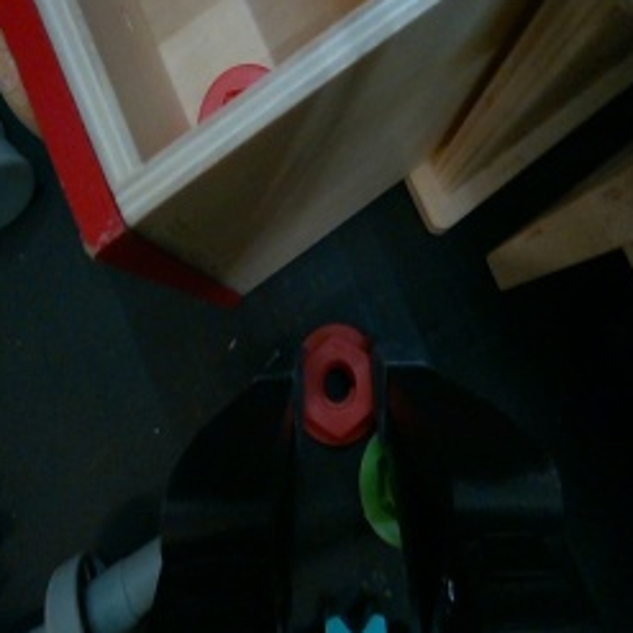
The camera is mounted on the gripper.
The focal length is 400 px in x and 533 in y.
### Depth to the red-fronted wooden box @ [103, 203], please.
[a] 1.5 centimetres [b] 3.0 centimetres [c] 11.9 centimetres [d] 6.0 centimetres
d

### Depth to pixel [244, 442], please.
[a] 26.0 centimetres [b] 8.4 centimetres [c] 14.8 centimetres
b

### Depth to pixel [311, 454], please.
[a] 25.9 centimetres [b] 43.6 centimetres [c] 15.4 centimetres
c

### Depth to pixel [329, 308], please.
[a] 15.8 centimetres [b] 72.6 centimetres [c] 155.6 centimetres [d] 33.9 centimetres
a

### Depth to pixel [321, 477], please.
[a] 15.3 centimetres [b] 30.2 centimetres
a

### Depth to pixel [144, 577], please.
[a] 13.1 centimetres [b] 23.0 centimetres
a

